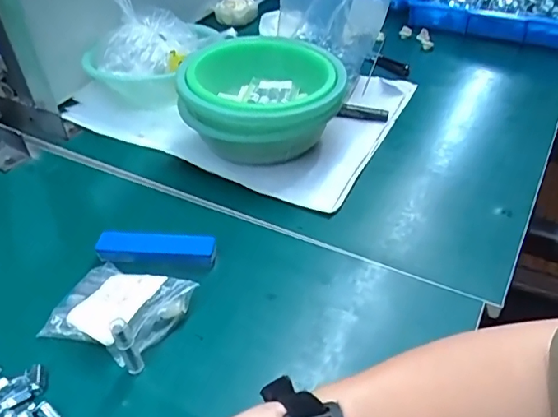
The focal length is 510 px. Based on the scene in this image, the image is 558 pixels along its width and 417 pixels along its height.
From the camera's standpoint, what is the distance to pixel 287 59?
0.616 meters

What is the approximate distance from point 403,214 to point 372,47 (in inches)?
13.78

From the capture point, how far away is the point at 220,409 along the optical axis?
1.231ft

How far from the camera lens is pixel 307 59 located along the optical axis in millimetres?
616

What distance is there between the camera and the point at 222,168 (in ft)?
1.995

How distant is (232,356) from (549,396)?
0.224m

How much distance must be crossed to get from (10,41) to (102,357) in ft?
1.299

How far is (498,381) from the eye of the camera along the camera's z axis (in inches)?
12.31

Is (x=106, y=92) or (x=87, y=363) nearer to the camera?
(x=87, y=363)

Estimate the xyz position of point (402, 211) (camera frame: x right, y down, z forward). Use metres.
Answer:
(0.127, 0.003, 0.529)

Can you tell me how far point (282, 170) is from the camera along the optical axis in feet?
1.942

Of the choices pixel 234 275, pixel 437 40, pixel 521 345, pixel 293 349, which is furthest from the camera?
pixel 437 40

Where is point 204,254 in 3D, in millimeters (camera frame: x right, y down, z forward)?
(-68, 42, 472)

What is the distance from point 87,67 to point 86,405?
44.5 centimetres

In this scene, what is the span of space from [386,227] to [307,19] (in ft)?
1.369

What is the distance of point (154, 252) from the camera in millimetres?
477

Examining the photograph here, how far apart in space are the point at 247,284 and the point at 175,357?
91 millimetres

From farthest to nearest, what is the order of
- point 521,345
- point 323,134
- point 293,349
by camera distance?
point 323,134 → point 293,349 → point 521,345

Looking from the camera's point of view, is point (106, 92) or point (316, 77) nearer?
point (316, 77)

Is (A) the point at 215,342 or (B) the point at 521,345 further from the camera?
(A) the point at 215,342

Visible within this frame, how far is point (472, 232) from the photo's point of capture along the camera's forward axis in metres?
0.508

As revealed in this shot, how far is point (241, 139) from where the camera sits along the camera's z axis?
0.555m

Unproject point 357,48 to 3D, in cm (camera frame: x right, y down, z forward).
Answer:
(11.5, -23.6, 75.5)
